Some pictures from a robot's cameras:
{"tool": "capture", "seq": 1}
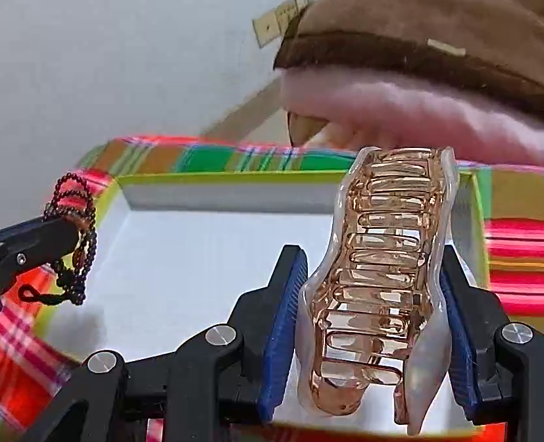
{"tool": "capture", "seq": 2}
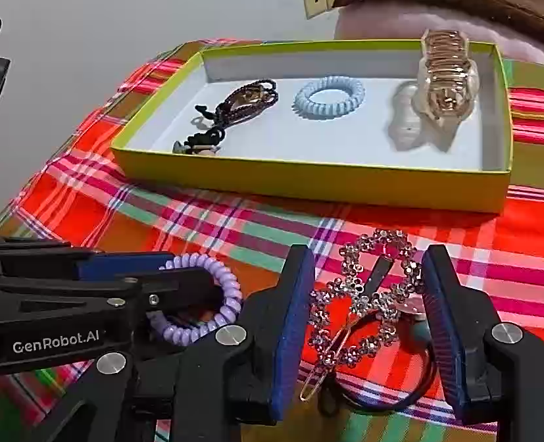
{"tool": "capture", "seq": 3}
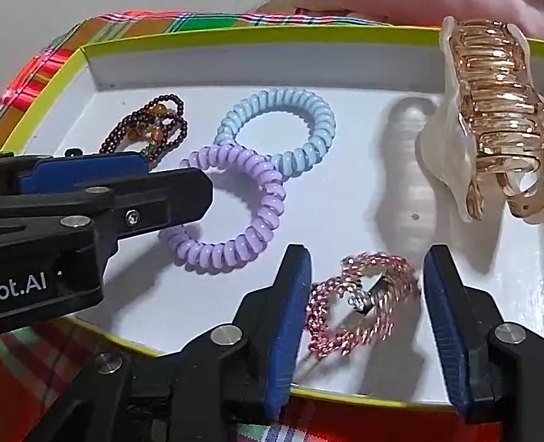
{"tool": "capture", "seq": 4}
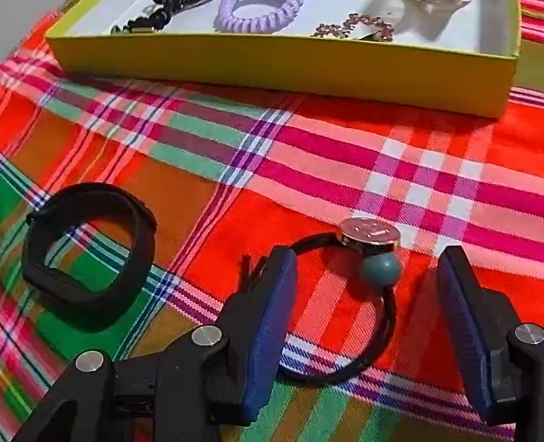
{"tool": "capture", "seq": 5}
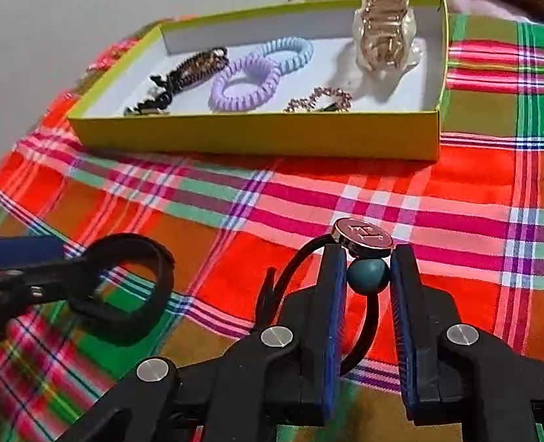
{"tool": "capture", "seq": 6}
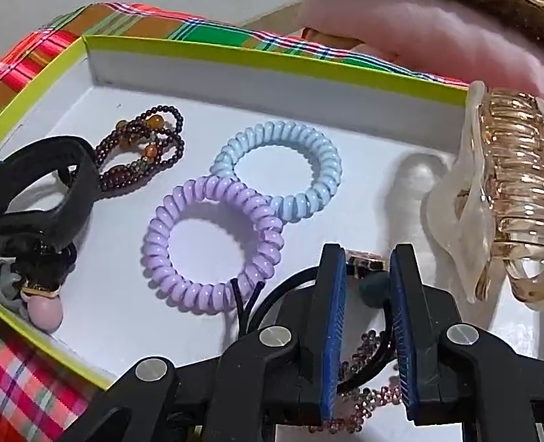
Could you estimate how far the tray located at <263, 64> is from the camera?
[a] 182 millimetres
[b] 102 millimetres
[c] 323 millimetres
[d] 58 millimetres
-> [a] 182 millimetres
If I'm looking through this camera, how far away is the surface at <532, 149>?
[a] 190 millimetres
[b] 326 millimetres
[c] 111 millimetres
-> [c] 111 millimetres
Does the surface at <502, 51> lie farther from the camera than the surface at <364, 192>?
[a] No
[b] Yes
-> [b] Yes
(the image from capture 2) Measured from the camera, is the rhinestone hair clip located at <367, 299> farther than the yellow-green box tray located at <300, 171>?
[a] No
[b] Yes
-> [a] No
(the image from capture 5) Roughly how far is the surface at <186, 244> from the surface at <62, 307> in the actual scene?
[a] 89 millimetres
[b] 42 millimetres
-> [a] 89 millimetres
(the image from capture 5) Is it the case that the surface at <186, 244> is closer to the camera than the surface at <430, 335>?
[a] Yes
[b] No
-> [b] No
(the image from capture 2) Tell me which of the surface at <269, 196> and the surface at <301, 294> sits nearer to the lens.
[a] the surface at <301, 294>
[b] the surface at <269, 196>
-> [a] the surface at <301, 294>
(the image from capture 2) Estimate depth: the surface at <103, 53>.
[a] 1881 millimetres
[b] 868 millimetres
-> [b] 868 millimetres
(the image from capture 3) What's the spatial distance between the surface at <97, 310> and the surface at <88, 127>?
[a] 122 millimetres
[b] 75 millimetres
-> [a] 122 millimetres
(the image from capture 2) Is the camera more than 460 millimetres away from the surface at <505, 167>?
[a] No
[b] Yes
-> [a] No
